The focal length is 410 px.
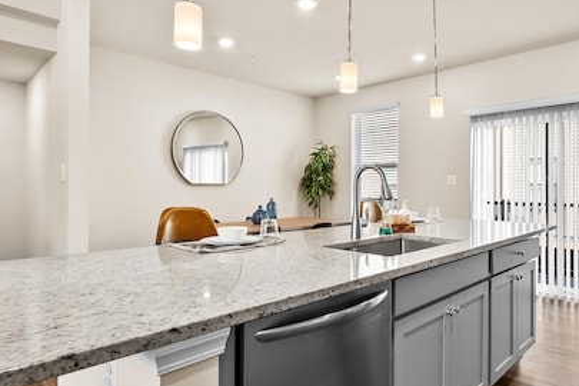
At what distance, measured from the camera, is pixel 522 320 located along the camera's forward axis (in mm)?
2334

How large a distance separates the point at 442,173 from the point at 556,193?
1381 millimetres

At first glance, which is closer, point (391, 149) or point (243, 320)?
point (243, 320)

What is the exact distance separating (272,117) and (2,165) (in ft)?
10.7

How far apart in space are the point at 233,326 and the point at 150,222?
13.7 feet

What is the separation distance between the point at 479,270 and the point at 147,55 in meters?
4.27

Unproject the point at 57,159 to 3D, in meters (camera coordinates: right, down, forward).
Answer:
(-1.55, -0.22, 3.00)

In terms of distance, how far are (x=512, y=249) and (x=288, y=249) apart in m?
1.33

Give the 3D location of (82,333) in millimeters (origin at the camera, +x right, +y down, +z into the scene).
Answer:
(-351, 244, 732)

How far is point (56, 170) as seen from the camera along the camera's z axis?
302cm

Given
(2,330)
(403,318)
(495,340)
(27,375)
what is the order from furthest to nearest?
(495,340)
(403,318)
(2,330)
(27,375)

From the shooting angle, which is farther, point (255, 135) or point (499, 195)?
point (255, 135)

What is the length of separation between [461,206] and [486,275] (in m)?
3.17

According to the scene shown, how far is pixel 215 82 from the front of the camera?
5485 mm

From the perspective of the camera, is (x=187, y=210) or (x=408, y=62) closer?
(x=187, y=210)

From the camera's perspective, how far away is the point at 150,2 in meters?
3.56

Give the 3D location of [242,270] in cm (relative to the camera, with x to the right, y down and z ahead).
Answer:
(-14, 25, 130)

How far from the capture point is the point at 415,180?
17.8 feet

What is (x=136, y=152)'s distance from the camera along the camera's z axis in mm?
4749

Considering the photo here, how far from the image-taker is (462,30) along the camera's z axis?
387cm

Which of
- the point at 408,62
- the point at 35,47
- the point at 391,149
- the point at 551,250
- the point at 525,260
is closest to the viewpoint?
the point at 525,260

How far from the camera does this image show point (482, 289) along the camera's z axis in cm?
189

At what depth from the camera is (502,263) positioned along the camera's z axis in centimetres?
208
